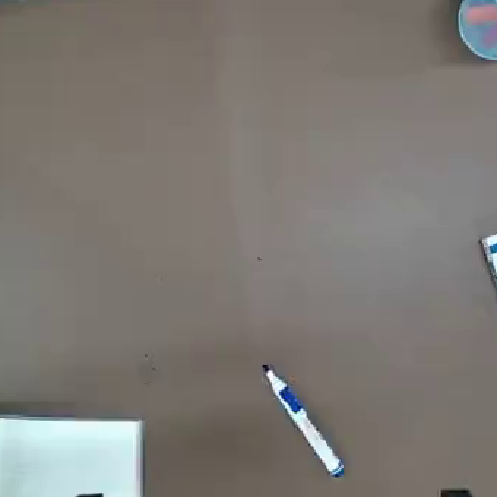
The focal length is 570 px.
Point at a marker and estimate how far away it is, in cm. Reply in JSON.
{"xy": [304, 421], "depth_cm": 58.3}
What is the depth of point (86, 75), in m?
0.585
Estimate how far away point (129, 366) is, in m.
0.591
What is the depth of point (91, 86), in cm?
58.6
